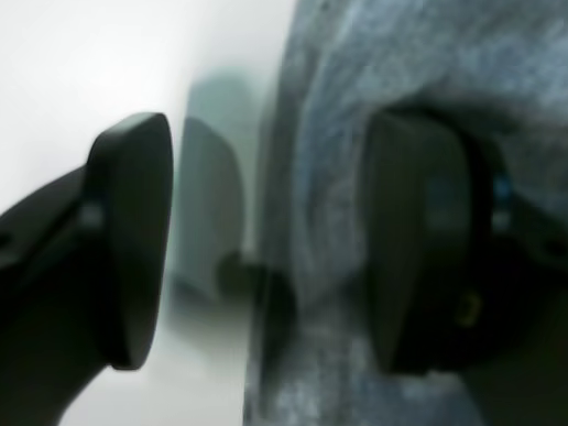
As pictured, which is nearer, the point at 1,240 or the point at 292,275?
the point at 1,240

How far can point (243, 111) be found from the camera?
4.99 inches

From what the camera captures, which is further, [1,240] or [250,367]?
[250,367]

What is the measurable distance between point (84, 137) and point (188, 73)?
27 mm

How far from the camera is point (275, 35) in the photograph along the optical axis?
12.0 cm

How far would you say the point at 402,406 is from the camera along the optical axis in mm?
148

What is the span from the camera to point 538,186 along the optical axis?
120mm

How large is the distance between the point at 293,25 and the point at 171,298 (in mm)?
70

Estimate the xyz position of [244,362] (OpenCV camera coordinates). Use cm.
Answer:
(-1.0, 3.7, 15.0)

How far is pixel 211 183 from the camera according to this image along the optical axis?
0.134 metres

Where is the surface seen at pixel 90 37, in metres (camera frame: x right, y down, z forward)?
(-0.040, -0.036, 0.123)

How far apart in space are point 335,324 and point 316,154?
0.135ft

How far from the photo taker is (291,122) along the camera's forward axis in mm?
125

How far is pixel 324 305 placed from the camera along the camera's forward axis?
0.139 m

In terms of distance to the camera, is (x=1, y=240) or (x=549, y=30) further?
(x=549, y=30)

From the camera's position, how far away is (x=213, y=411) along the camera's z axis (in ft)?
0.514

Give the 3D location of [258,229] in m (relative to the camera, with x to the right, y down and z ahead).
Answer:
(-0.006, 0.004, 0.137)

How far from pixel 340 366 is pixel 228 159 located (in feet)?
0.184

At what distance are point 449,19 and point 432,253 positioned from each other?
5.1 centimetres

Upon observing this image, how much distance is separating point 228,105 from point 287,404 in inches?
2.90

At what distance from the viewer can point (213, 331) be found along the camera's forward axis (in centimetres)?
14.8
